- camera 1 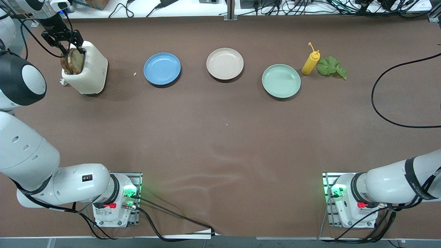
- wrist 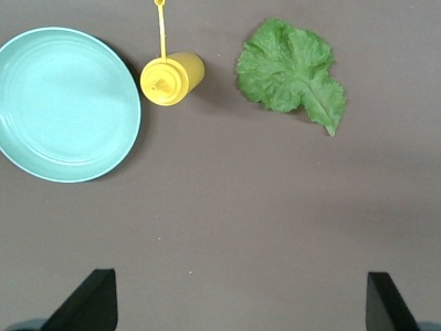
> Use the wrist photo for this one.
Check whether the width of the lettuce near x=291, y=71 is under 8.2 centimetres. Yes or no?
no
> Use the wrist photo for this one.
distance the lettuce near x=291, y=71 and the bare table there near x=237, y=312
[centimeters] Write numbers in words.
thirty-six centimetres
